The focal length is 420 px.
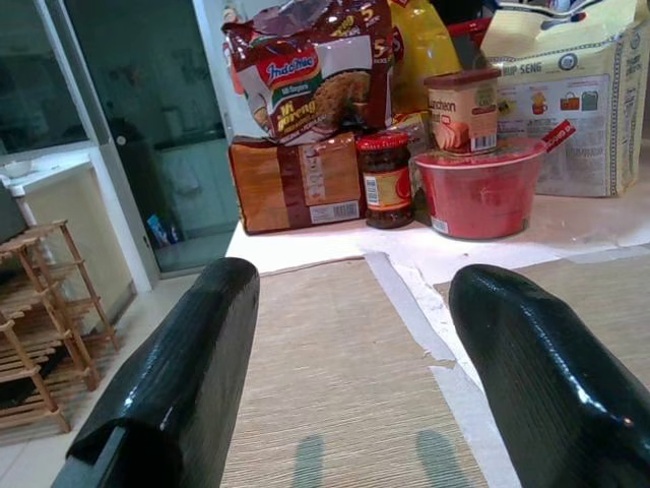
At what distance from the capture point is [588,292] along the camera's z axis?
313 mm

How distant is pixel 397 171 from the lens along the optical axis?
0.485 meters

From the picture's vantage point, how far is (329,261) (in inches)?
17.63

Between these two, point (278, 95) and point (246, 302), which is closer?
point (246, 302)

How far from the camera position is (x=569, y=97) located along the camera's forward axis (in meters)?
0.448

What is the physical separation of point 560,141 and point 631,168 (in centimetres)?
9.4

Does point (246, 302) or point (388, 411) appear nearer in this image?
point (246, 302)

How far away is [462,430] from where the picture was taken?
21.7cm

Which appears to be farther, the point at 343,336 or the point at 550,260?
the point at 550,260

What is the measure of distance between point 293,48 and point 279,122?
0.088 m

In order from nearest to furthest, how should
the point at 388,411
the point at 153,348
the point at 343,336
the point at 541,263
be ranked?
1. the point at 153,348
2. the point at 388,411
3. the point at 343,336
4. the point at 541,263

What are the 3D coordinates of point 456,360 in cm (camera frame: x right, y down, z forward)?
(8.4, 7.8, 26.9)

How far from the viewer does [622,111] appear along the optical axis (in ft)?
1.437

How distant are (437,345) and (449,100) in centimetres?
26.5

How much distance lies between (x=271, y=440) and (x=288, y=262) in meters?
0.253

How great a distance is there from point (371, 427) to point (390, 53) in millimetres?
426

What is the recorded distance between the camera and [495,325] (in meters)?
0.083

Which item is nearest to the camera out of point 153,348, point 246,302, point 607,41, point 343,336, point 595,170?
point 153,348

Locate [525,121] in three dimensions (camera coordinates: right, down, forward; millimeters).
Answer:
(238, -147, 494)

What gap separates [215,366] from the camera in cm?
6.7

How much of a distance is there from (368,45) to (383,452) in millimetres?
427

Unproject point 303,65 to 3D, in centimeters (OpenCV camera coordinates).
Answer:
(-3.2, -21.3, 49.1)

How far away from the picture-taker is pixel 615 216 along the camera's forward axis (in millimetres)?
432
